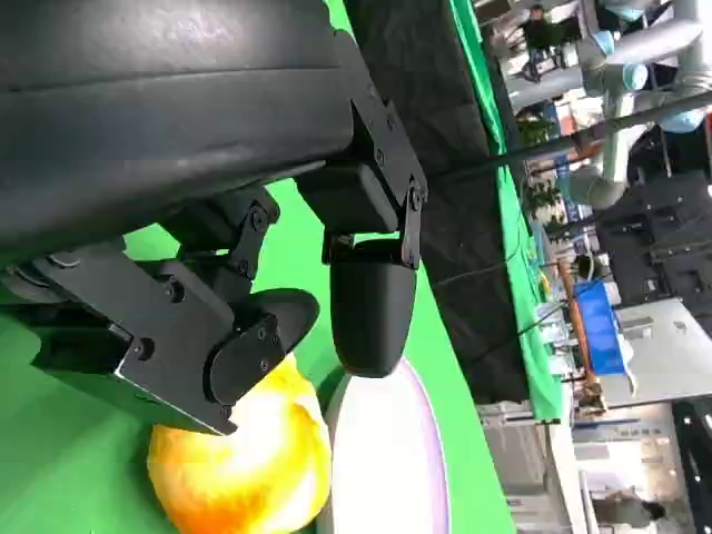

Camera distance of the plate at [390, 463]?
13.9 inches.
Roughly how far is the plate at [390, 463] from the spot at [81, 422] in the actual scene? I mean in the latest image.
10.1 inches.
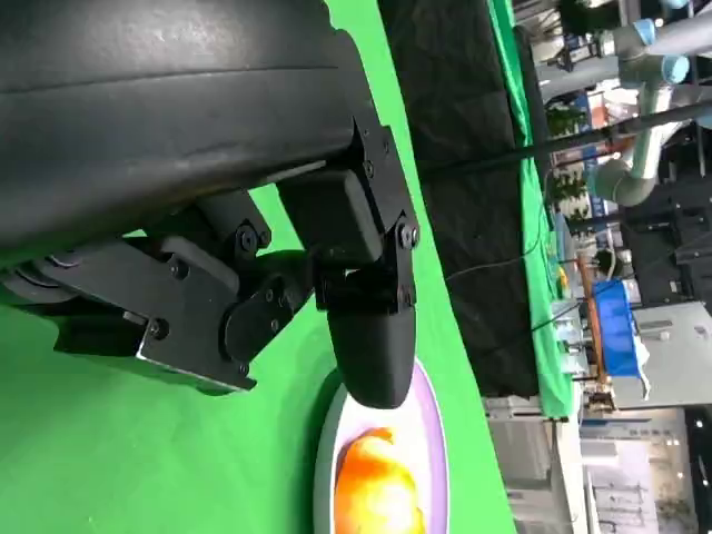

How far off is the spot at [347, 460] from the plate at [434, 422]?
5.7 inches.
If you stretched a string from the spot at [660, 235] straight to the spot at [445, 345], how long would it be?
91.9 inches.
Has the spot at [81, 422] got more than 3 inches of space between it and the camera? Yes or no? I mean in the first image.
Yes.
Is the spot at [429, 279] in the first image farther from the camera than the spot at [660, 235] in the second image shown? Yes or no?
No.
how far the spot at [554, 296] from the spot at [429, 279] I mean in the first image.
23.3 inches.
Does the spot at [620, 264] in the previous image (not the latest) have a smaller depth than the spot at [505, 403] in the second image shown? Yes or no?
No.
